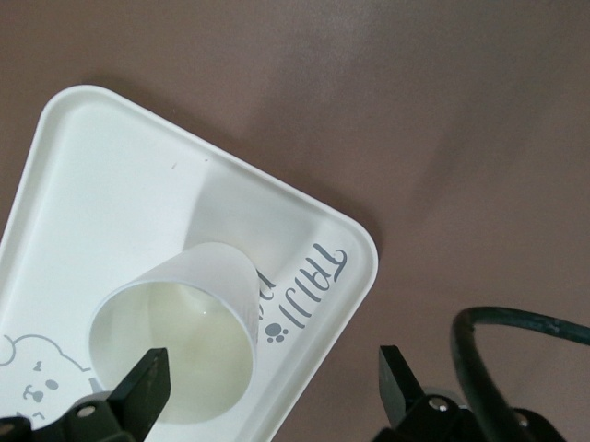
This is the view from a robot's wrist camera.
The camera depth at point (x=512, y=159) is 21.1 centimetres.
The vector from point (x=378, y=284) to point (x=467, y=363) has a length of 13.2 centimetres.
Point (x=467, y=363) has a depth from the camera of 10.4 centimetres.
